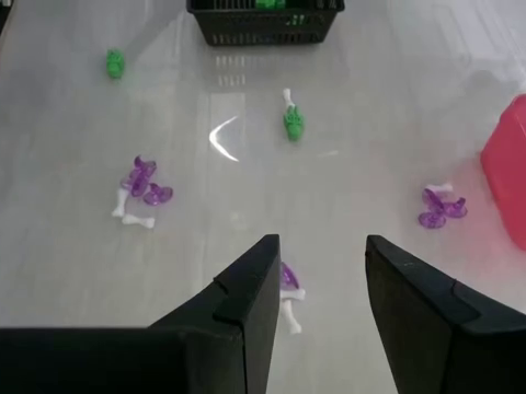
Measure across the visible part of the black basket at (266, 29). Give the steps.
True size ≈ 13.8 cm
Opposite edges: (197, 23), (332, 23)
Size in pixels = 332 − 197 = 135 px
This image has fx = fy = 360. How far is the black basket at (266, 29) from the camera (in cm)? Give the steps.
Depth = focal length × true size ÷ size in pixels = 360 × 13.8 ÷ 135 = 36.8 cm
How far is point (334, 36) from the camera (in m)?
0.415
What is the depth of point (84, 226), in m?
0.284
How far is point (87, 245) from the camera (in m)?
0.277
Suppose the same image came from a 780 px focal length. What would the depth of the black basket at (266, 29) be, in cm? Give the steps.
Depth = focal length × true size ÷ size in pixels = 780 × 13.8 ÷ 135 = 79.7 cm
